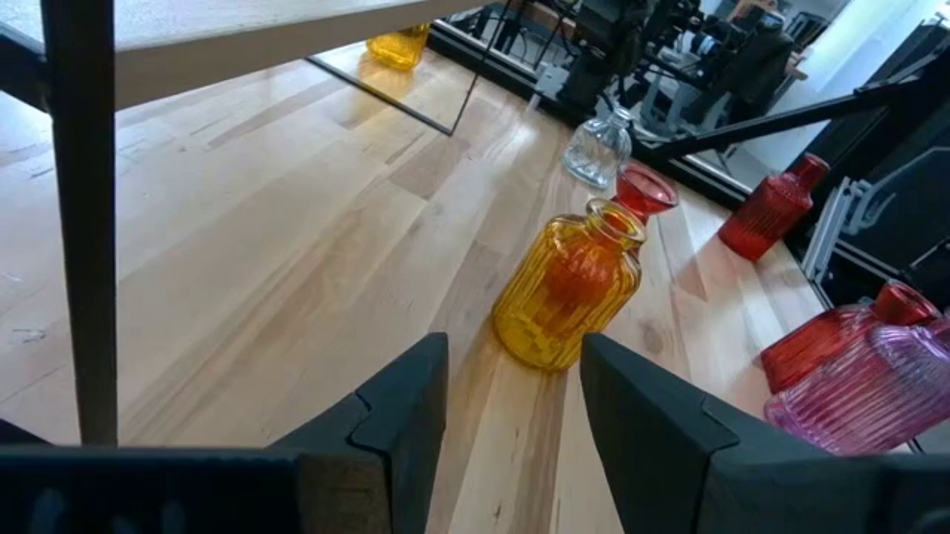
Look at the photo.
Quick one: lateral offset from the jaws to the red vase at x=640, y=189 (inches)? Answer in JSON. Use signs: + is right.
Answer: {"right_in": 3.4}
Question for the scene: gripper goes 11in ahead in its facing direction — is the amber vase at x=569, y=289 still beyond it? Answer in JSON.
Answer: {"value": false}
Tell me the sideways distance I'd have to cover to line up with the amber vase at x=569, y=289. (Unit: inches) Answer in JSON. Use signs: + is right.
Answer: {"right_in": 1.4}
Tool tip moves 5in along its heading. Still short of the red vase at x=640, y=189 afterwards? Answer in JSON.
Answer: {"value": true}
